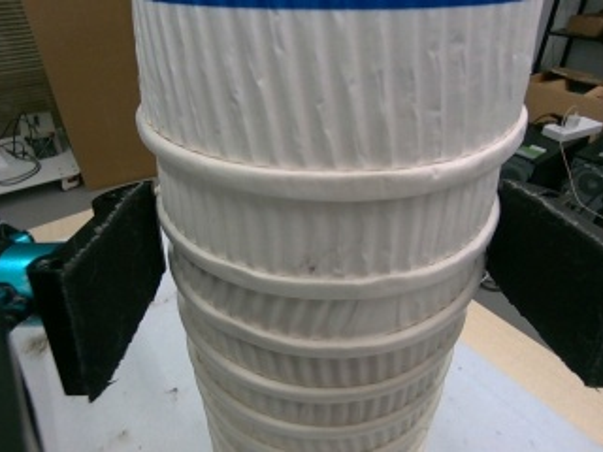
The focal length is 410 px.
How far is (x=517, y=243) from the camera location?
0.307 feet

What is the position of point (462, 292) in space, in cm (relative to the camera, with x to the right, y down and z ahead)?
(3.2, 1.3, 8.2)

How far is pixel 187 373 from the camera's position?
1.218 feet

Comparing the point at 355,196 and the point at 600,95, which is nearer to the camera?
the point at 355,196

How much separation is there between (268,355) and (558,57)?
3.739 metres

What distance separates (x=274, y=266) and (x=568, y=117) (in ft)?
5.989

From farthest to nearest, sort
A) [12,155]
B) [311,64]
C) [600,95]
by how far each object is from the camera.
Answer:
1. [600,95]
2. [12,155]
3. [311,64]

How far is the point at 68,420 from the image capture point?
0.334 m

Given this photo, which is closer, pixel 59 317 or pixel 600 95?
pixel 59 317

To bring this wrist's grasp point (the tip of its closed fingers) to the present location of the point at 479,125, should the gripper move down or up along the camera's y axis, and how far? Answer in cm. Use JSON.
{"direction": "up", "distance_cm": 2.1}

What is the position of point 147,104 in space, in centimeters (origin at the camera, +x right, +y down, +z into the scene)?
(-2.5, -2.0, 6.6)

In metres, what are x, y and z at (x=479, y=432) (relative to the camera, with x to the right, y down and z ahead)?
(0.142, 0.165, 0.330)

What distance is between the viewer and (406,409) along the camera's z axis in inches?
3.62

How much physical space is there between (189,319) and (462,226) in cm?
5.8

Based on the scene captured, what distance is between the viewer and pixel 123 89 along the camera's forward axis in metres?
1.695

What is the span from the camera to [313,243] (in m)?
0.062

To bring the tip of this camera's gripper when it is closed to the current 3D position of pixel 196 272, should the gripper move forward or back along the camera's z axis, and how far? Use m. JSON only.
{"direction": "back", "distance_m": 0.037}

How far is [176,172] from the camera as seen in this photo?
6.5cm

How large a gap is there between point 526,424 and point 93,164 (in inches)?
74.69

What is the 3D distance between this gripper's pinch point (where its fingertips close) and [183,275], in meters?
0.043

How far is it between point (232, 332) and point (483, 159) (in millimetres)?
52

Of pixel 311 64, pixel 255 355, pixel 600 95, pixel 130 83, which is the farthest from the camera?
pixel 600 95

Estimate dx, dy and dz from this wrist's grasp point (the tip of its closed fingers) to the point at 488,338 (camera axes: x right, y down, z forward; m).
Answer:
(0.183, 0.107, 0.304)

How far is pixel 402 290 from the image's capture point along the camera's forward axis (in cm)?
6.8

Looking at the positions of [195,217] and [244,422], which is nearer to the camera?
[195,217]

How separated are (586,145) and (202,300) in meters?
1.835

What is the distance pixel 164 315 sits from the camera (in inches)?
16.88
